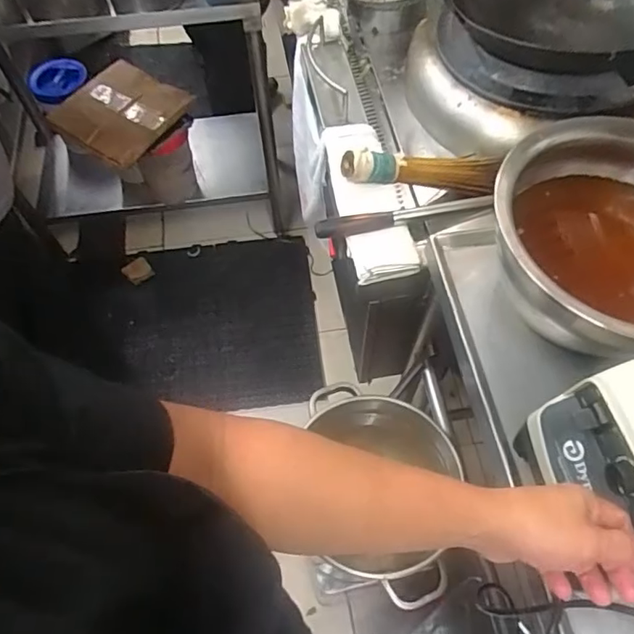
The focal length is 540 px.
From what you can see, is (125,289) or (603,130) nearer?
(603,130)

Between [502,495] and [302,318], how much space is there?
129.5 cm

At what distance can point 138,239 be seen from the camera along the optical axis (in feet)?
5.987

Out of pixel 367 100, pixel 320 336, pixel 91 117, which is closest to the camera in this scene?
pixel 367 100

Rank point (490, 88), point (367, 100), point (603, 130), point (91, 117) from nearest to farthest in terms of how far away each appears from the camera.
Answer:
point (603, 130), point (490, 88), point (367, 100), point (91, 117)

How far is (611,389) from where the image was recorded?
475mm

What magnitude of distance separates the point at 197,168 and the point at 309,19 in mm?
685

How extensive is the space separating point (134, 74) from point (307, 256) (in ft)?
2.440

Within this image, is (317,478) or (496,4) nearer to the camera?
(317,478)

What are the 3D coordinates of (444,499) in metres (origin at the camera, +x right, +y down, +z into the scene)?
(0.096, 0.137, 0.410)

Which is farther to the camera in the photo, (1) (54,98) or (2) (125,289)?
(2) (125,289)

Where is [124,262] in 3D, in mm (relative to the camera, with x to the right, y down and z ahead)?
(-638, -182, 1807)

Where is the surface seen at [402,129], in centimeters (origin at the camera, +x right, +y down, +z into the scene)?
(17.2, -37.9, 110.0)

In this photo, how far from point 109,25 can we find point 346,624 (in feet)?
4.734

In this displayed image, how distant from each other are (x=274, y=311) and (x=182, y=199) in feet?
1.527

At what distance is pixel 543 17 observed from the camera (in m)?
1.066

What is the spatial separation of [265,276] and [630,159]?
1286 millimetres

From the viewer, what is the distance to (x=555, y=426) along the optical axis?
0.518 meters

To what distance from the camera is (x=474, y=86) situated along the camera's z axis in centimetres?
98.8

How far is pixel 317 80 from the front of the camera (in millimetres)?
1036

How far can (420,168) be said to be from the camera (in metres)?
0.901

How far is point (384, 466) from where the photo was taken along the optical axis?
16.18 inches

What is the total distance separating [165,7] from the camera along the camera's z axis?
3.672 feet
